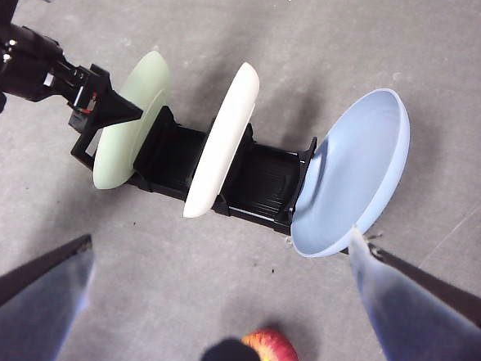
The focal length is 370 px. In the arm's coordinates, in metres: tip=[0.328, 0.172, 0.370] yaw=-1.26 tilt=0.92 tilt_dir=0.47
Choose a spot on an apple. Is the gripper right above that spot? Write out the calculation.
Apple: pixel (278, 355)
Spot straight below the gripper: (281, 340)
Gap right in the image: about -0.005 m
Gap up in the image: about -0.014 m
Image right, in the arm's axes = (cos(yaw), sin(yaw)) = (cos(-1.26), sin(-1.26)) = (0.306, -0.952)
Image up, in the arm's axes = (-sin(yaw), cos(yaw)) = (0.952, 0.306)
Move = gap right * image right + gap up * image up = -0.005 * (0.306, -0.952) + (-0.014) * (0.952, 0.306) = (-0.015, 0.000) m
New position = tip + move = (0.328, 0.172) + (-0.015, 0.000) = (0.313, 0.172) m
Length of the move = sqrt((-0.015)^2 + 0.000^2) = 0.015 m
Lined up (within 0.02 m)? 0.015 < 0.02, so yes
